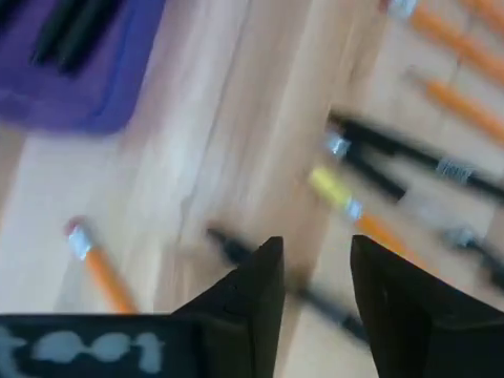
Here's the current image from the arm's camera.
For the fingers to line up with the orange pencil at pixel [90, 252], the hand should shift 117 mm to the left.
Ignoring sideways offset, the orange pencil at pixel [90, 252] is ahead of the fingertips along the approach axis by 61 mm.
